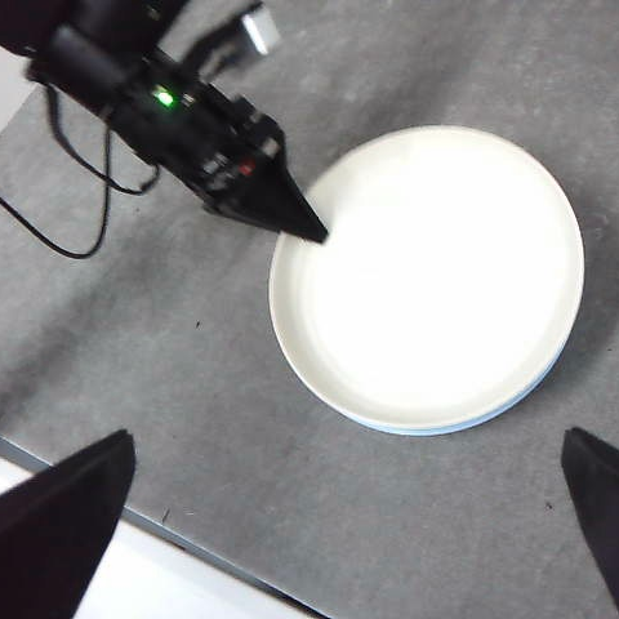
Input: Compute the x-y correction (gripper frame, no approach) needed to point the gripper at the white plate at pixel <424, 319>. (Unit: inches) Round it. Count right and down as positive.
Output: [2, 3]
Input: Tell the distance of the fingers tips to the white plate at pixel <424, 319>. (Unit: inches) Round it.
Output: 11
